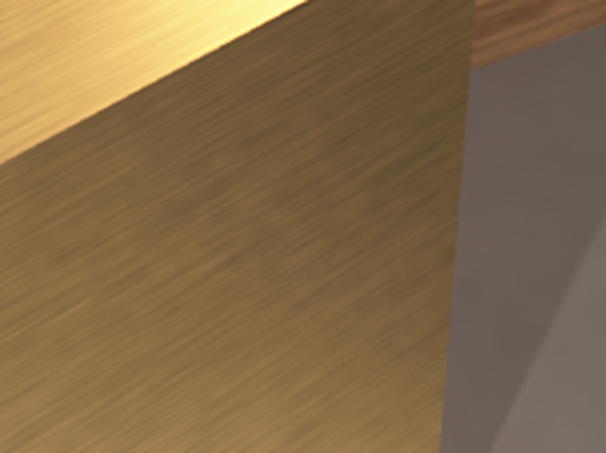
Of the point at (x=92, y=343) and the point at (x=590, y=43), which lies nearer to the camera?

the point at (x=92, y=343)

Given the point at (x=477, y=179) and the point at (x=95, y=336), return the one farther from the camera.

the point at (x=477, y=179)

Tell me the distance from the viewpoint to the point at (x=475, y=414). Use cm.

roughly 80.2cm

